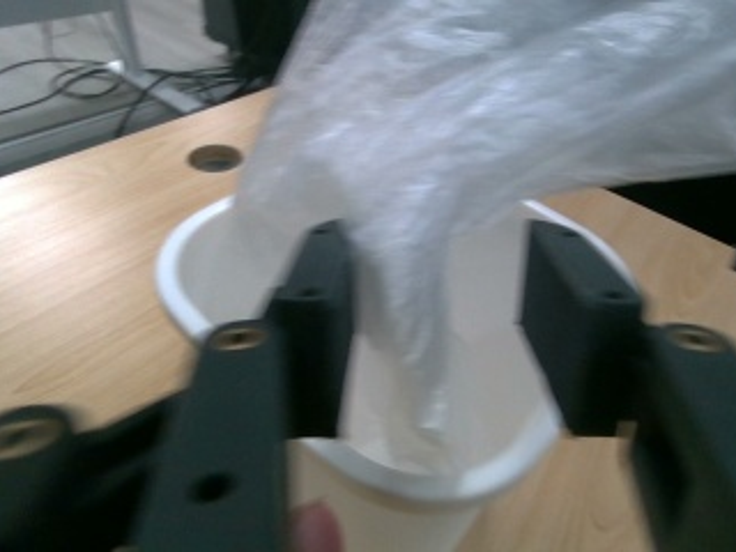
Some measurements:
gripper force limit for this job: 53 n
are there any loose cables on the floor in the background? yes, some dark ones
What's the camera depth reading for the surface at (x=28, y=162) in cm? About 151.9 centimetres.
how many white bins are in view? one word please one
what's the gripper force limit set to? it's 53 n
Depth to the surface at (x=261, y=97), please. [cm] About 57.6 centimetres.
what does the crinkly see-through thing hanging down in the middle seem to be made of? it looks like thin, clear plastic.
